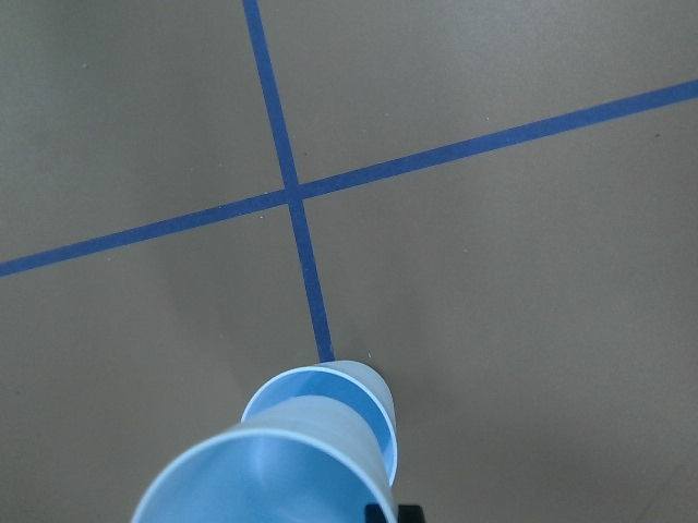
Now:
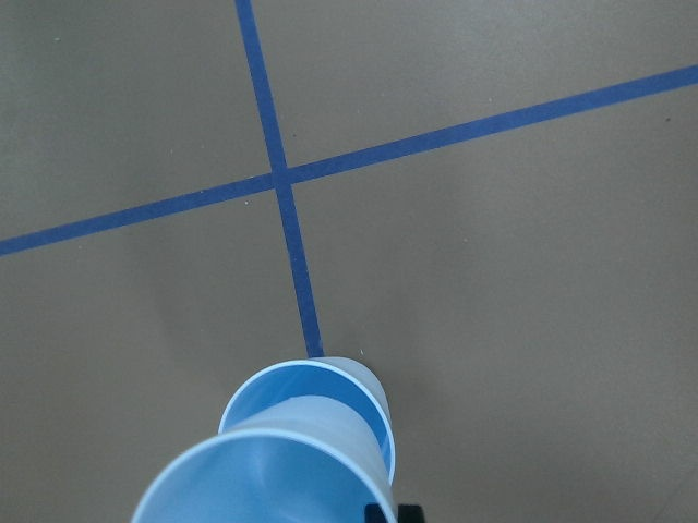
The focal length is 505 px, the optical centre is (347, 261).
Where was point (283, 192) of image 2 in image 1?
[295, 207]
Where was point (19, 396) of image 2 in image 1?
[54, 397]
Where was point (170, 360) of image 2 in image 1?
[193, 363]
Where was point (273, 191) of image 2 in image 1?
[286, 206]
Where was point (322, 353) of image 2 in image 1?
[332, 357]
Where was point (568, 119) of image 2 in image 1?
[562, 136]
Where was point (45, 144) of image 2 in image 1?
[74, 163]
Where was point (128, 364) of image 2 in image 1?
[154, 367]
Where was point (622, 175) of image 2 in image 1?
[613, 189]
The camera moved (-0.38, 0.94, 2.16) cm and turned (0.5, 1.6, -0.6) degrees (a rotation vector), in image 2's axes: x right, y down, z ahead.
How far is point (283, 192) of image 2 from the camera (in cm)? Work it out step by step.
In image 1: (295, 207)
Lens distortion: small
Without the rotation = (295, 207) rotated by (-0.5, -1.6, 0.6) degrees = (281, 211)
Shift in y = 211 − 192 = 19 px
Pixels from centre = 211 − 261 = -50 px
Depth = (focal length × move down − pixels from centre × move ahead) ÷ shift = (505 × 0.94 − (-50) × 2.16) ÷ 19 = (474.7 − (-108)) ÷ 19 = 582.7 ÷ 19 = 30.7 cm
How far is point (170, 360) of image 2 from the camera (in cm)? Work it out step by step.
In image 1: (193, 363)
Lens distortion: small
Without the rotation = (193, 363) rotated by (-0.5, -1.6, 0.6) degrees = (176, 367)
Shift in y = 367 − 360 = 7 px, too small to triangulate
Depth ≈ 31.5 cm
